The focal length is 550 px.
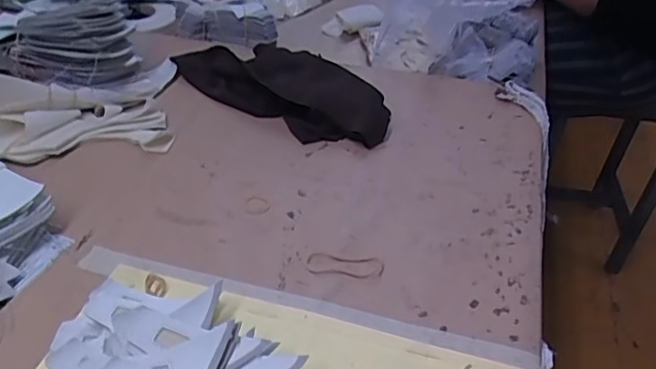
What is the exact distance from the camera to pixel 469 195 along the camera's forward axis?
1.635 feet

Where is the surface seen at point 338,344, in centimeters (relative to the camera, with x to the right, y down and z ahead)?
(0.7, 10.9, 37.6)

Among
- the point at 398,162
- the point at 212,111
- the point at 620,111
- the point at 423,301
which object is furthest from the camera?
the point at 620,111

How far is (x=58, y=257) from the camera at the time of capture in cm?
43.4

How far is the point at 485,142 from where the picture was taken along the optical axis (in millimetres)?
565

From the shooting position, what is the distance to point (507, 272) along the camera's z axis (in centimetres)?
42.9

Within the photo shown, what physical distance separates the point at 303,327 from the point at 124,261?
15.3cm

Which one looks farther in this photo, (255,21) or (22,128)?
(255,21)

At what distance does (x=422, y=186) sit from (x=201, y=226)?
0.653ft

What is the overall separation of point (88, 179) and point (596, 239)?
1.405 m

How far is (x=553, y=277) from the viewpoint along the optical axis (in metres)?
1.447

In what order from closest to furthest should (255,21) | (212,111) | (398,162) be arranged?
(398,162) < (212,111) < (255,21)

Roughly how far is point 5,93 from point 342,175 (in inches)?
12.90

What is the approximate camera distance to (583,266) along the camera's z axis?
1.493m

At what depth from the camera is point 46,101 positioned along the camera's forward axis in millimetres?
545

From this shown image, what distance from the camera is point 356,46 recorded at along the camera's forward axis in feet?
2.676

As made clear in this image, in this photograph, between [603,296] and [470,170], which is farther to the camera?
[603,296]

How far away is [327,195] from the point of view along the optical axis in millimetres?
495

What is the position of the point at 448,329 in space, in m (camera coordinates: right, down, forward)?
(0.086, 0.103, 0.391)

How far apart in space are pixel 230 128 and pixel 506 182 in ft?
0.899

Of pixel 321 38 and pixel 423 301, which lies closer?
pixel 423 301

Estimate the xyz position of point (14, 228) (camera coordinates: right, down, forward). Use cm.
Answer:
(-23.5, 3.3, 41.5)

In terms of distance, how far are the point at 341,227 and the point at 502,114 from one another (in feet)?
0.840
